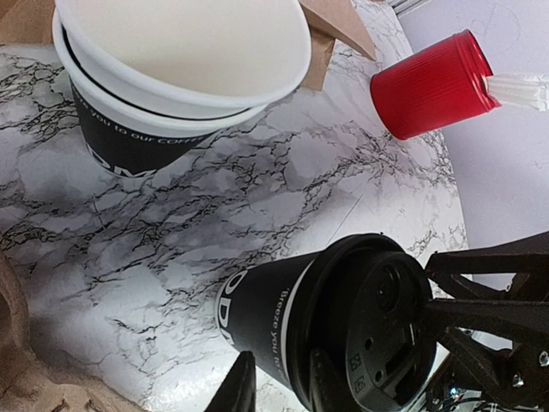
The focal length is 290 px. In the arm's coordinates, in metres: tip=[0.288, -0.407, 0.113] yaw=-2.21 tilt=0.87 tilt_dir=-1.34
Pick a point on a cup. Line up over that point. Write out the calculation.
Cup: at (433, 90)
Where the gripper would land: (282, 362)
Error right in the image: about 0.242 m
Error up in the image: about 0.228 m
Image right, in the arm's axes = (cos(yaw), sin(yaw)) = (cos(-2.21), sin(-2.21)) = (-0.597, -0.803)
Image up, in the arm's axes = (-sin(yaw), cos(yaw)) = (0.803, -0.597)
Move = error right * image right + error up * image up = 0.242 * (-0.597, -0.803) + 0.228 * (0.803, -0.597) = (0.039, -0.330) m
Target = tip + move = (0.288, -0.407) + (0.039, -0.330) = (0.327, -0.737) m
Length of the move = sqrt(0.039^2 + (-0.330)^2) = 0.332 m
Already lined up (within 0.02 m)? 0.332 >= 0.02, so no
